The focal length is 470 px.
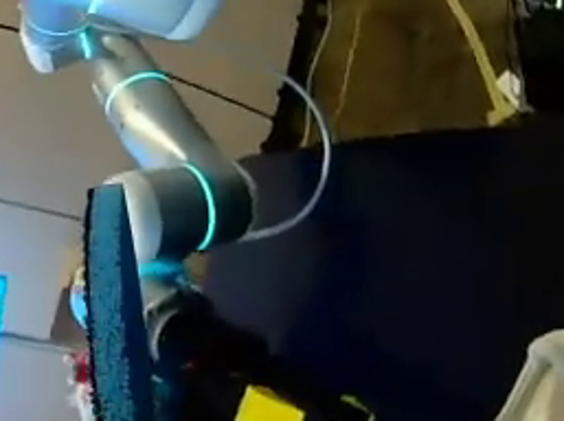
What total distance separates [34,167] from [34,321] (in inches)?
30.92

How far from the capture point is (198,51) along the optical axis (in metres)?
2.228

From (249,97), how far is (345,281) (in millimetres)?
1865

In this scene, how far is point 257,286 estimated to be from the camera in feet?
2.933

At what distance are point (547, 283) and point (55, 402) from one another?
96.23 inches

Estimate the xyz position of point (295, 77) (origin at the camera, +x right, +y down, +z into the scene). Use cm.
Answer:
(10.2, -73.9, 253.6)

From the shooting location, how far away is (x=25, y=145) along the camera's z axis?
1.880m

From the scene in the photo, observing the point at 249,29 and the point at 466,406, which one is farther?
the point at 249,29

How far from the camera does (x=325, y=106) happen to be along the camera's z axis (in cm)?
229.8

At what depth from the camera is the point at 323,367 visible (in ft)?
2.204

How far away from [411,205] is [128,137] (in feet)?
1.268

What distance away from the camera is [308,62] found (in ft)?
8.284

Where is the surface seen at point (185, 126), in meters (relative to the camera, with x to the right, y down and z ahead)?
(-0.111, -0.103, 0.546)

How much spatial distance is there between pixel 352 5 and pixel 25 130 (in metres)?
1.777

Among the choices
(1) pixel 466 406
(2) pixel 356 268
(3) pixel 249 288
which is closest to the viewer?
(1) pixel 466 406

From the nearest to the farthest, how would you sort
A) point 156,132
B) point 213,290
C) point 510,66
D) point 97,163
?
point 156,132
point 213,290
point 510,66
point 97,163

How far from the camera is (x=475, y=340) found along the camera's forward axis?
0.485m

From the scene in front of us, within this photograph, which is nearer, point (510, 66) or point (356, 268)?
point (356, 268)

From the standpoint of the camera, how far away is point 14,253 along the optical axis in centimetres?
193.8

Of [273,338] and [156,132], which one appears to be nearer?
[156,132]

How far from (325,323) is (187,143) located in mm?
350

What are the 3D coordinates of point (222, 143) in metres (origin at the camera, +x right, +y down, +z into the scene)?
(-0.291, -0.344, 2.361)

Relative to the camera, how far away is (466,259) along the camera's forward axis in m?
0.534
